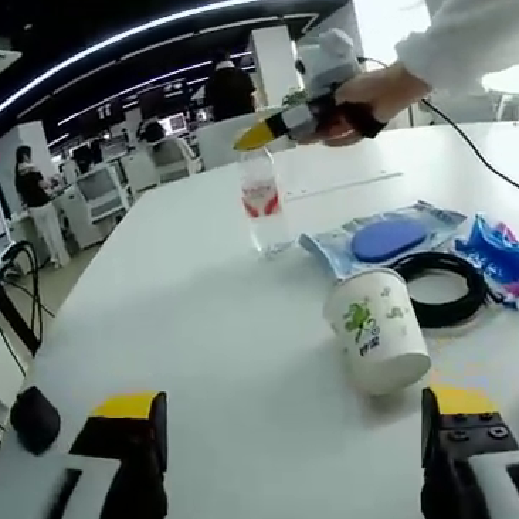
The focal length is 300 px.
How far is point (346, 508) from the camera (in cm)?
13.6
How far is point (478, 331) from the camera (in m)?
0.231
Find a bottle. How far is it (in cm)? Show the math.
Position in the image: (261, 197)
Edge pixels: (245, 206), (279, 198)
Span in pixels = √((279 − 245)² + (206 − 198)²) = 35 px
Real span ≈ 4.5 cm
Distance from the camera = focal length × real span ÷ span in pixels = 300 × 4.5 ÷ 35 = 38.6 cm
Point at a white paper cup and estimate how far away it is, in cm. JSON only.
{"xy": [367, 311], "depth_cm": 20.8}
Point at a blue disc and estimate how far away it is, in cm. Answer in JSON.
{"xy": [377, 243], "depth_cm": 37.2}
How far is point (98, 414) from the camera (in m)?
0.076
